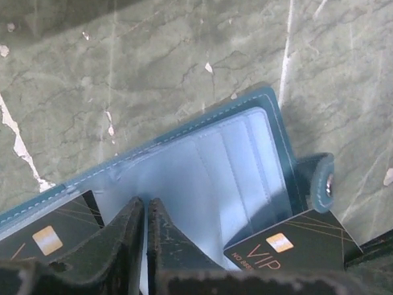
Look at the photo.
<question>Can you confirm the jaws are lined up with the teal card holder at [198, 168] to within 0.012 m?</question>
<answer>No.</answer>
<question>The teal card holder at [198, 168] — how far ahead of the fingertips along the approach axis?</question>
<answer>0.015 m.</answer>
